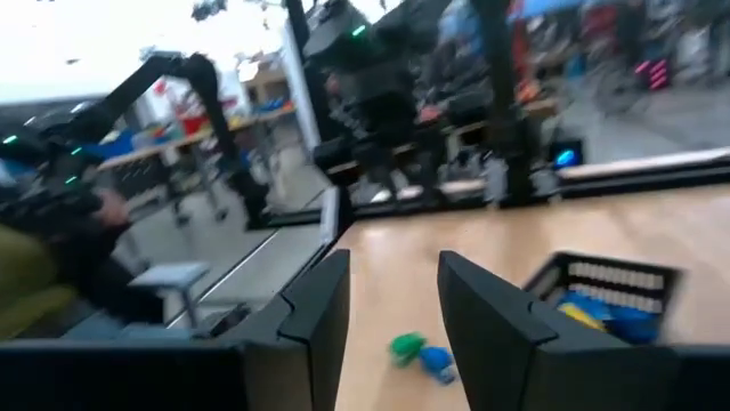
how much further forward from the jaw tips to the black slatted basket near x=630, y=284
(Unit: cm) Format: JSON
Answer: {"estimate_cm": 21.3}
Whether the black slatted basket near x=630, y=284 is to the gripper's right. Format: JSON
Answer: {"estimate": true}
